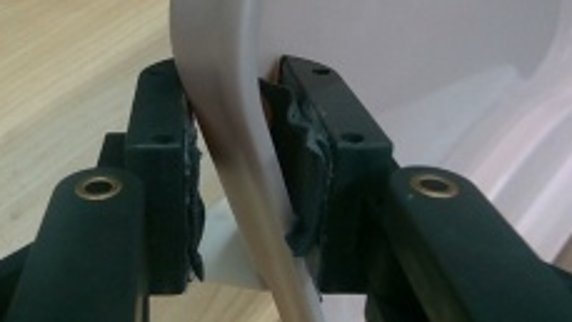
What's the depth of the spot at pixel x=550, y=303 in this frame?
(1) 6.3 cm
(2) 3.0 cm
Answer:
1
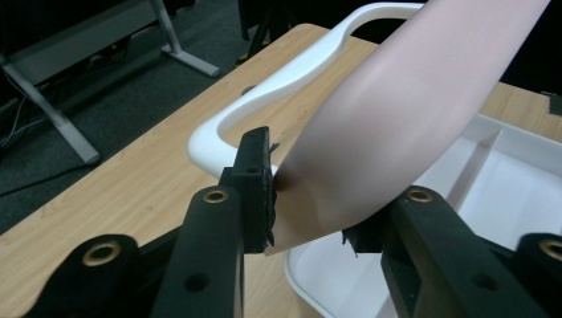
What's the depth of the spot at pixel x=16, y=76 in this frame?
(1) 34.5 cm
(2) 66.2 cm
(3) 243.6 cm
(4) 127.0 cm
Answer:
4
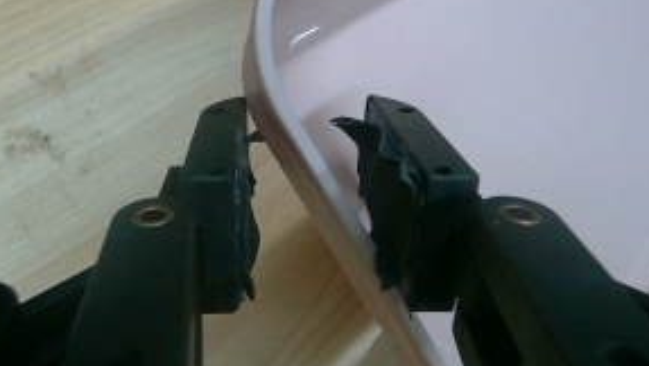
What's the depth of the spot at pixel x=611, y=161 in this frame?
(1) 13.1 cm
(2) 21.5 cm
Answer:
2
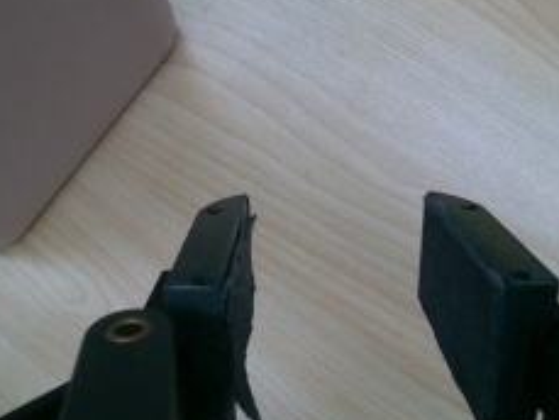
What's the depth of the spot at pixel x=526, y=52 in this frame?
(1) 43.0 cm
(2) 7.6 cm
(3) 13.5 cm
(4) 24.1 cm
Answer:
4
